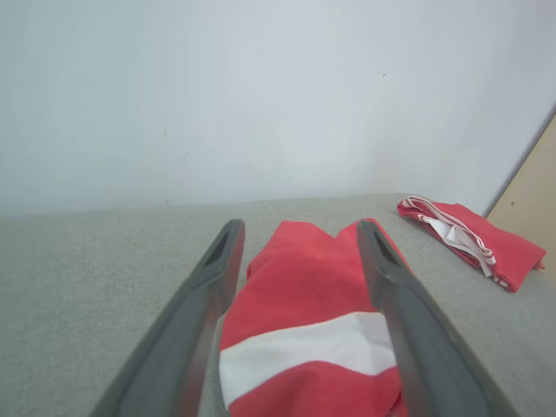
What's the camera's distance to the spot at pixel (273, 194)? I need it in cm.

60 cm

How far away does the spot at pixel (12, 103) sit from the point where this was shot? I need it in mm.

362 mm

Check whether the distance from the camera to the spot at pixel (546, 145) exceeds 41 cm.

yes

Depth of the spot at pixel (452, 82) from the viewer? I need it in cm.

59 cm

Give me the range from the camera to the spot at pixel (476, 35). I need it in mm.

545 mm

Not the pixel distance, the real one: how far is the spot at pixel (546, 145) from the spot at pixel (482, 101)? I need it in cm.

30 cm

